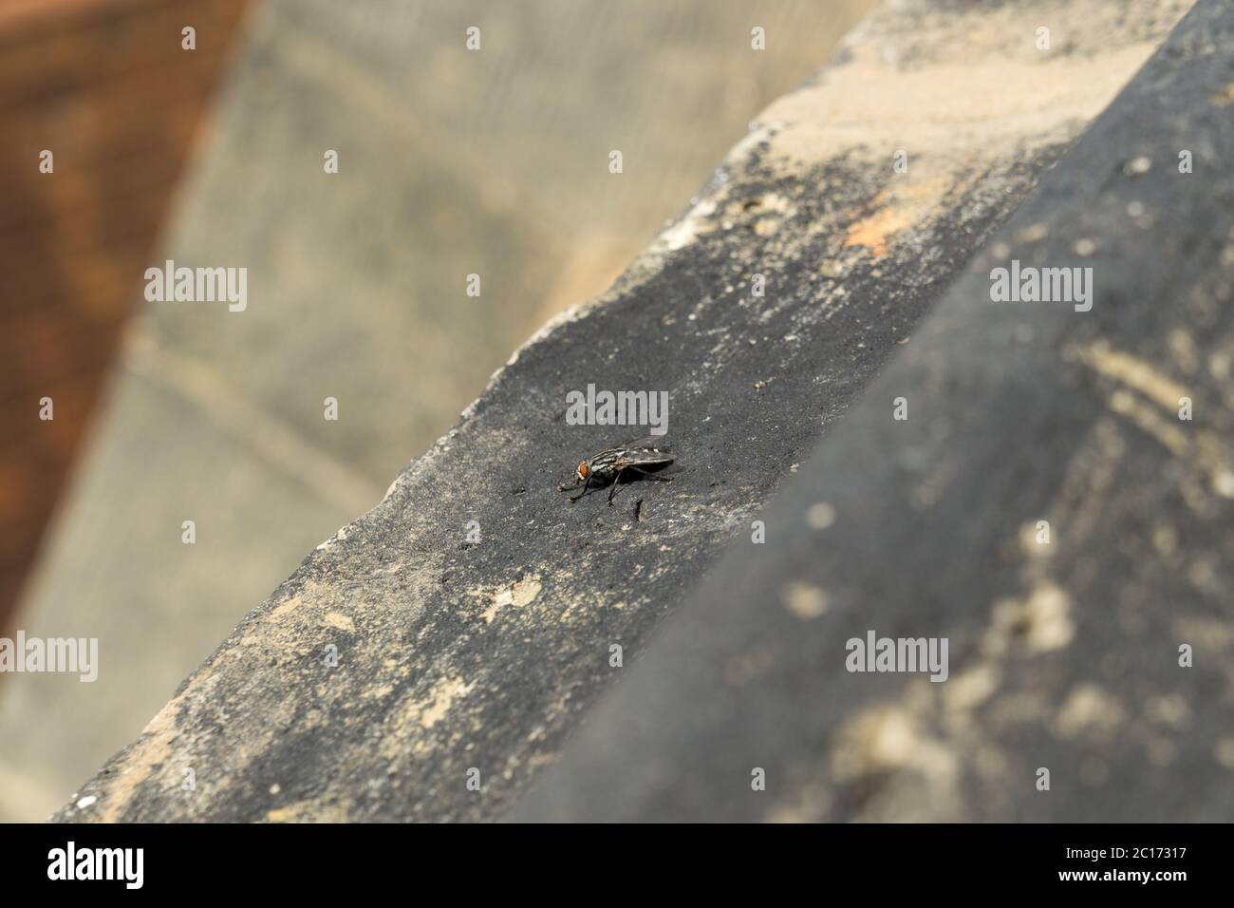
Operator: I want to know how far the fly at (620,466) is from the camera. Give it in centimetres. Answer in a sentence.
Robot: The distance from the camera to the fly at (620,466) is 17.7 centimetres.
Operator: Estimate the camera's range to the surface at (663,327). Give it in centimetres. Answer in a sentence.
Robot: From the viewpoint of this photo, the surface at (663,327) is 20.0 centimetres away.
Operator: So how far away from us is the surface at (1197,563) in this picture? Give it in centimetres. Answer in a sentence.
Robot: The surface at (1197,563) appears at a camera distance of 12.3 centimetres.
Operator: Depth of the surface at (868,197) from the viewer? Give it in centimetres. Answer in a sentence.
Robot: Relative to the camera, the surface at (868,197) sits at a depth of 20.7 centimetres.
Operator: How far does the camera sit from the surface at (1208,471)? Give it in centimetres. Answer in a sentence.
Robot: Seen from the camera, the surface at (1208,471) lies at a depth of 12.6 centimetres.
